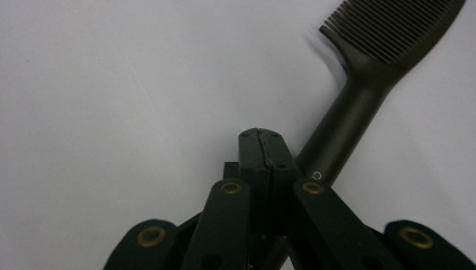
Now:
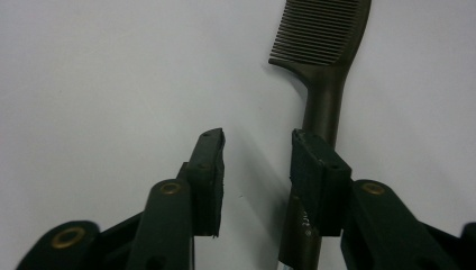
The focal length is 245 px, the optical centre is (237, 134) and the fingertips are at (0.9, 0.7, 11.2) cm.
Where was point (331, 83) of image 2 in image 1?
[376, 83]
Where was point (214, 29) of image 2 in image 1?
out of view
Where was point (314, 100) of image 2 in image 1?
[349, 95]
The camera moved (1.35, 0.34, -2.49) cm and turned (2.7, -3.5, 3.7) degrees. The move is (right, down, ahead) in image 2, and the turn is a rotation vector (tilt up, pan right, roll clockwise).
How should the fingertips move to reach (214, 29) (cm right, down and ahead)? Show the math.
Match in image 1: out of view, so can't triangulate
Estimated depth ≈ 15.5 cm
Right of the camera = (x - centre x) · depth / focal length = (214 - 237) · 15.5 / 245 = -1.5 cm
Down from the camera = (y - centre y) · depth / focal length = (29 - 134) · 15.5 / 245 = -6.6 cm
From the fingertips = (right, down, depth) - fingertips = (-1.5, -6.6, 15.5) - (0.9, 0.7, 11.2) = (-2.4, -7.3, 4.3) cm
Between the fingers? no
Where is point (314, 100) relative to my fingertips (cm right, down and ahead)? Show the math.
Match in image 1: (349, 95)
Lens distortion: small
With the camera's turn undone = (349, 95) rotated by (-2.7, 3.5, -3.7) degrees = (364, 98)
Disparity in x = 364 - 314 = 50 px
Pixels from centre = 364 - 237 = 127 px
Depth = (focal length · move right - pixels from centre · move ahead) / disparity = (245 · 1.35 - 127 · (-2.49)) / 50 = (330.75 - (-316.23)) / 50 = 646.98 / 50 = 12.9 cm
Right of the camera = (x - centre x) · depth / focal length = (314 - 237) · 12.9 / 245 = 4.1 cm
Down from the camera = (y - centre y) · depth / focal length = (100 - 134) · 12.9 / 245 = -1.8 cm
From the fingertips = (right, down, depth) - fingertips = (4.1, -1.8, 12.9) - (0.9, 0.7, 11.2) = (3.2, -2.5, 1.7) cm
Between the fingers? no
